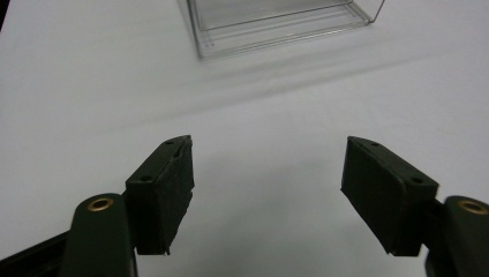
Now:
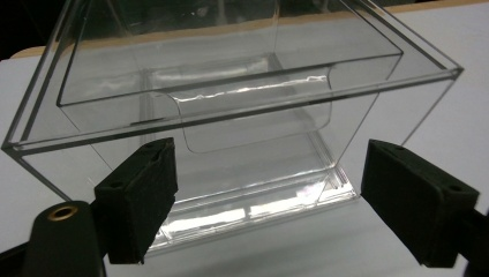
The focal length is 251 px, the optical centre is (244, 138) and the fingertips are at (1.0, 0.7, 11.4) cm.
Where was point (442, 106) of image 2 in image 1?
out of view
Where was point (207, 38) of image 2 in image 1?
out of view
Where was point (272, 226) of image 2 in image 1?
[303, 42]
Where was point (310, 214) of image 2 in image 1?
[333, 34]
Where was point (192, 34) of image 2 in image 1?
out of view
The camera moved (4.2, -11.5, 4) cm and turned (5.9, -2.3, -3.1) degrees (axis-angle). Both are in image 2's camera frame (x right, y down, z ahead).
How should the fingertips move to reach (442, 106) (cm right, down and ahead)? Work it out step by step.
In image 1: out of view, so can't triangulate
Depth ≈ 24.2 cm
Right of the camera ≈ 19.3 cm
Down from the camera ≈ -3.1 cm
Offset = (right, down, depth) - fingertips = (19.3, -3.1, 24.2) - (1.0, 0.7, 11.4) = (18.3, -3.8, 12.8) cm
Would closing now pinch that exact spot? no
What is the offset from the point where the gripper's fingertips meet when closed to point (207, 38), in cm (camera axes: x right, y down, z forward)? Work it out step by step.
In image 1: out of view, so can't triangulate
Depth ≈ 26.5 cm
Right of the camera = (x - centre x) × depth / focal length = (207 - 244) × 26.5 / 251 = -3.9 cm
Down from the camera = (y - centre y) × depth / focal length = (38 - 138) × 26.5 / 251 = -10.6 cm
Offset = (right, down, depth) - fingertips = (-3.9, -10.6, 26.5) - (1.0, 0.7, 11.4) = (-4.9, -11.3, 15.1) cm
Would closing now pinch that exact spot? no
